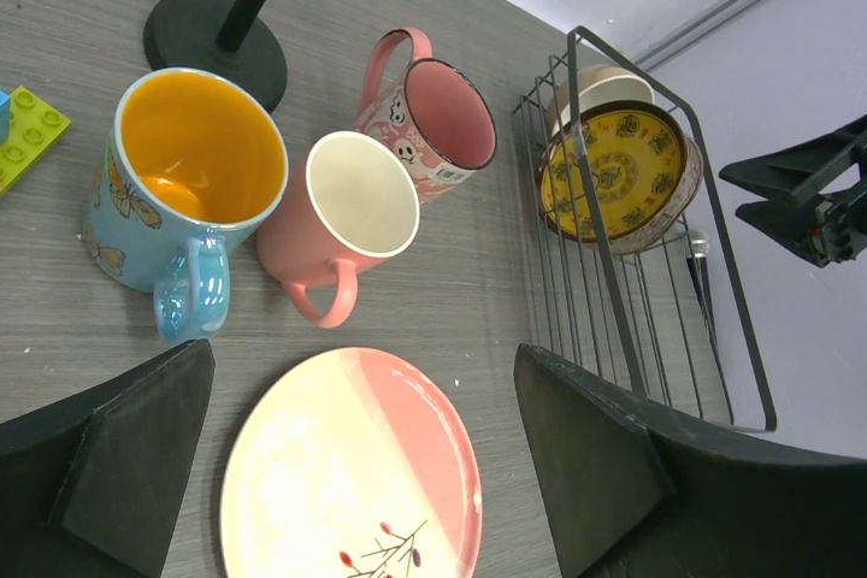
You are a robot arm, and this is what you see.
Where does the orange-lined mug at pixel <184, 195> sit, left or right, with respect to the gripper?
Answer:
Left.
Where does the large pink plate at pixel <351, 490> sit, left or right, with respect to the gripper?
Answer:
Left.
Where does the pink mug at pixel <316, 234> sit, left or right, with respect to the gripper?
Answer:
Left.
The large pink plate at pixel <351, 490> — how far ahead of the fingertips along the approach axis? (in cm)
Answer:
4.2 cm.
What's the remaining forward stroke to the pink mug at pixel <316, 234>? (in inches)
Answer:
5.3 in.
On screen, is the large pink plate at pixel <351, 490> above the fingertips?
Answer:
No.
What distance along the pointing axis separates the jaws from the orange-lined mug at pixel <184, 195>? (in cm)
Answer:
19.0 cm.
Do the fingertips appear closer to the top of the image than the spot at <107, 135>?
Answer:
No.
